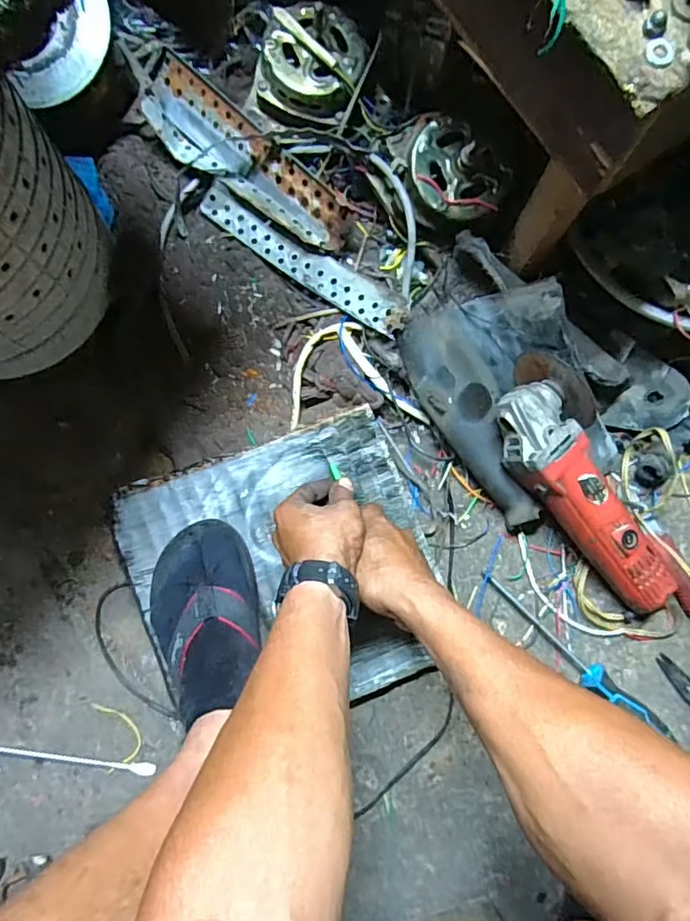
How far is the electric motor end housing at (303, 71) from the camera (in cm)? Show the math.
Endpoints: (314, 3), (314, 122)
Physical size ≈ 12.9 cm
Size in the image = 122 - 3 = 119 px
Focal length ≈ 560 px
Distance = focal length · physical size / size in the image = 560 · 12.9 / 119 = 60.7 cm
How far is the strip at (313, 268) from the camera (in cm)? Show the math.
Endpoints: (203, 199), (400, 325)
Physical size ≈ 25.9 cm
Size in the image = √((400 - 203)² + (325 - 199)²) = 234 px
Distance = focal length · physical size / size in the image = 560 · 25.9 / 234 = 62.0 cm
